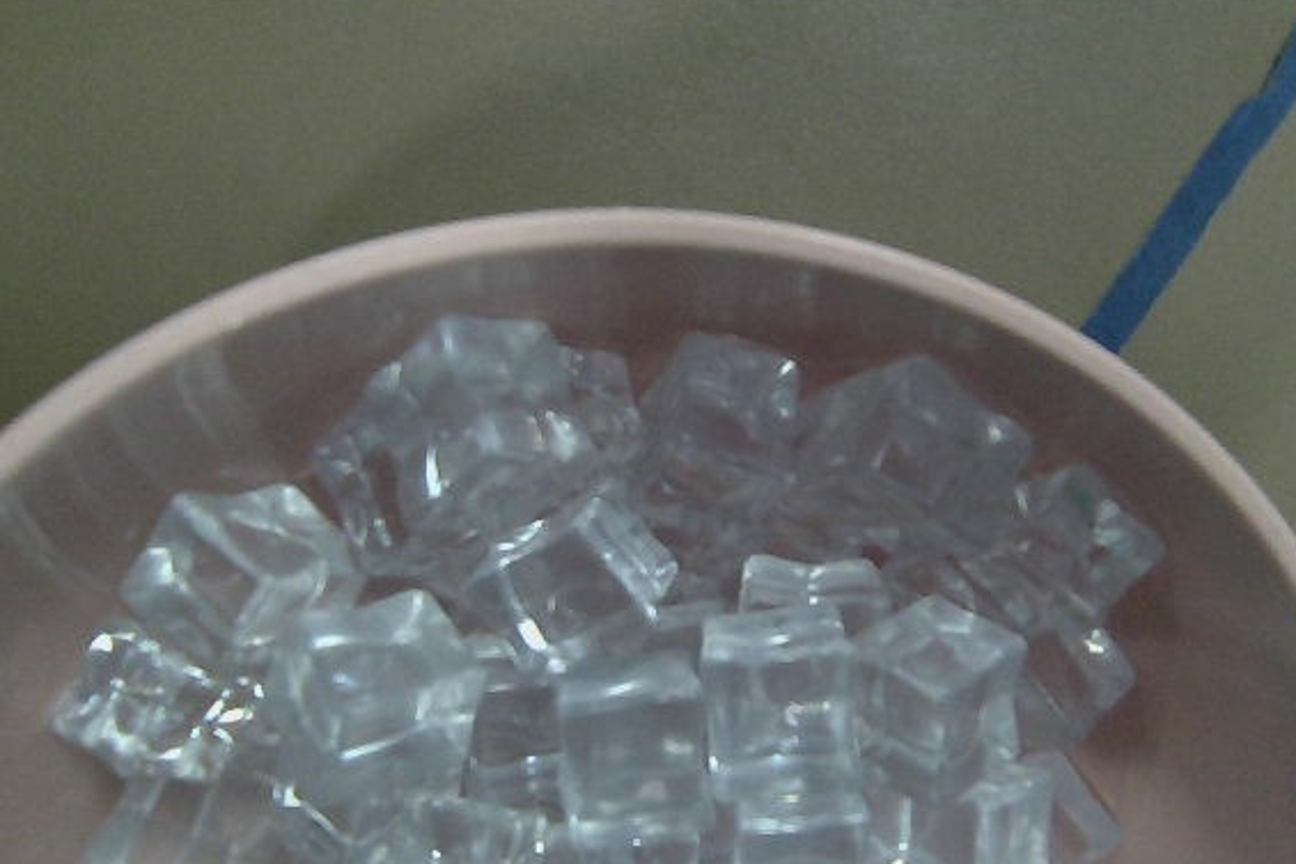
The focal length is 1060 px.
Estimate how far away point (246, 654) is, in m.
0.156
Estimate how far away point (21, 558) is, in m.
0.124
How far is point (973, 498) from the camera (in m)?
0.156
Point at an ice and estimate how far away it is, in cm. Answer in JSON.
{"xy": [232, 564], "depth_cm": 15.2}
